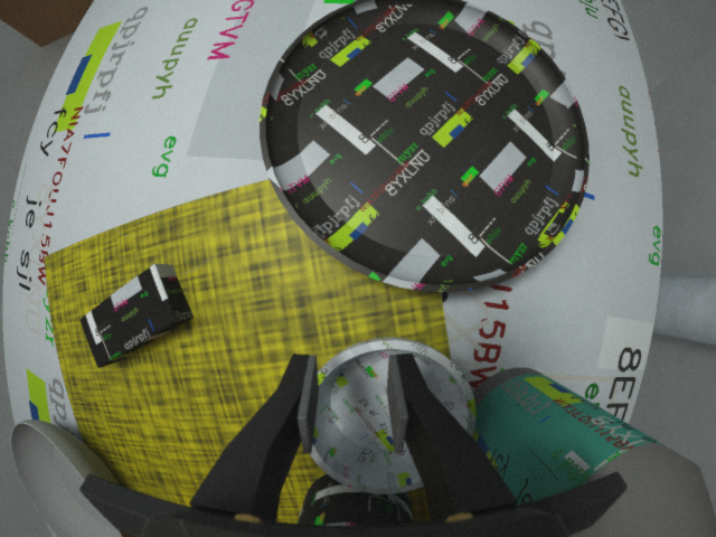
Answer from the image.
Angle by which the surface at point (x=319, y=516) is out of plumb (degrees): 0
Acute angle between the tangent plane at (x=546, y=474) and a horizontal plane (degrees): 90
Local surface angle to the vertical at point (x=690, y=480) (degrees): 30
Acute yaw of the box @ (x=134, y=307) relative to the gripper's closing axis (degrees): 27
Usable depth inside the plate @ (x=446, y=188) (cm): 1.4
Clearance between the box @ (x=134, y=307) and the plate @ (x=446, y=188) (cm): 8.0
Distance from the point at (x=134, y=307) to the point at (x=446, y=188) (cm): 18.8
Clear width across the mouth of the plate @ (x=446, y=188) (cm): 18.2
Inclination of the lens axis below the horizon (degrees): 87
